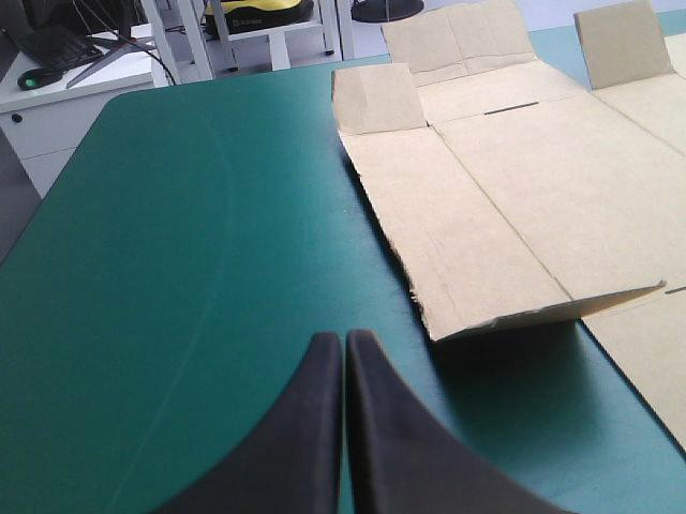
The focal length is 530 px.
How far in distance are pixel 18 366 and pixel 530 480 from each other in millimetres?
333

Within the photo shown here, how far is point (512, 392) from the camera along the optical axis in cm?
30.2

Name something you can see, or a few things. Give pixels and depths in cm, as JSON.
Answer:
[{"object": "side panel", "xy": [461, 237], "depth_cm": 41.3}]

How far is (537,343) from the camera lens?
0.33 meters

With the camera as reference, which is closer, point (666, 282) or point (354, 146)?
point (666, 282)

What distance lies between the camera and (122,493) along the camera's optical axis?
11.36 inches

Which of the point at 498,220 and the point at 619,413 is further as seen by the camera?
the point at 498,220

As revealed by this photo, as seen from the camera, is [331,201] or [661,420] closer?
[661,420]

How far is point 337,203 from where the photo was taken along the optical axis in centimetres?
47.1

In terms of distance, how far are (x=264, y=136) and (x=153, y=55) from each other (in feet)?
3.70

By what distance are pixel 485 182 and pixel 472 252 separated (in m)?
0.09

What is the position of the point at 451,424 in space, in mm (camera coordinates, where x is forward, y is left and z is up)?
(292, -62, -106)

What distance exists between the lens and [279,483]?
6.4 centimetres

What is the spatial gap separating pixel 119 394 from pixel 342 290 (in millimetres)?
161

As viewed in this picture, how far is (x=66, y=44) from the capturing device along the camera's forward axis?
4.917 feet

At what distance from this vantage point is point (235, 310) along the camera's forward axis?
0.39 meters

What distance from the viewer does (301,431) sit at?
7.7cm

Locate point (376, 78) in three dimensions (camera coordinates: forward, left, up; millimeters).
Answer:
(567, -41, 163)
